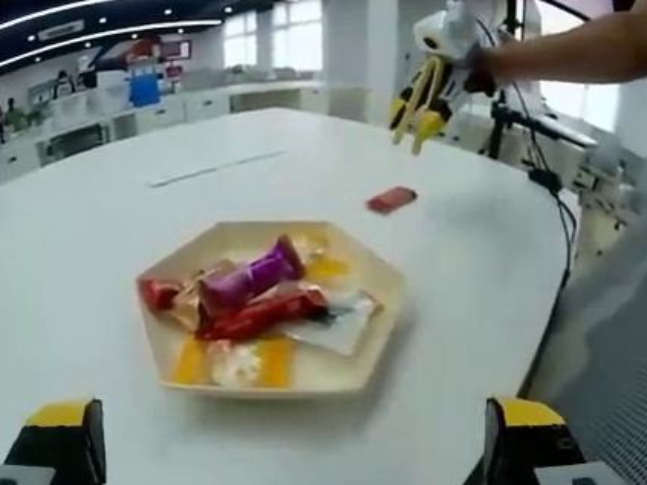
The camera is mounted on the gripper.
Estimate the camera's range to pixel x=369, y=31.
Somewhere near 144.5 inches.
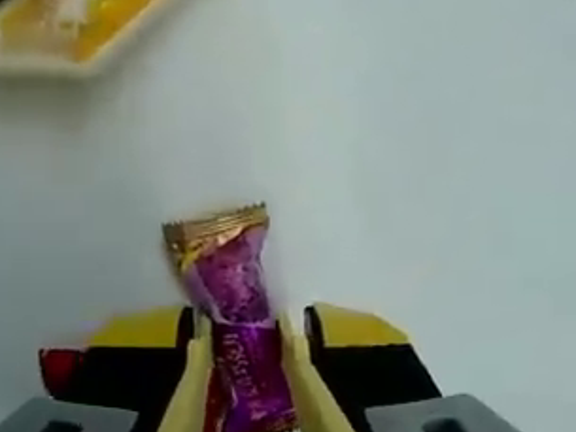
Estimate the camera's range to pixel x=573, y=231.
Somewhere near 7.1 inches.
